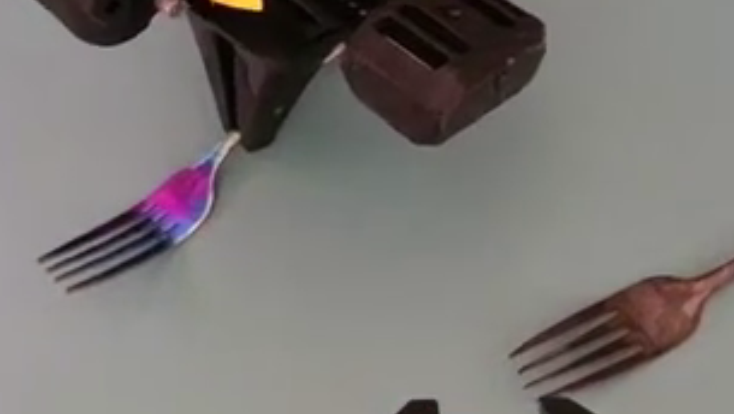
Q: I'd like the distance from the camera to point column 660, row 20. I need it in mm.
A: That's 302 mm.
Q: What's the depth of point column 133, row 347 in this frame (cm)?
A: Looks like 28.6 cm.
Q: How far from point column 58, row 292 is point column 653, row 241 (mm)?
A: 221 mm or so.
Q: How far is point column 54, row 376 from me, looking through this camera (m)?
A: 0.288 m from the camera.
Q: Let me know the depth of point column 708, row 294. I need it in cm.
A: Around 25.4 cm.
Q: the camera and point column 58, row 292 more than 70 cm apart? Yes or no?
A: No.
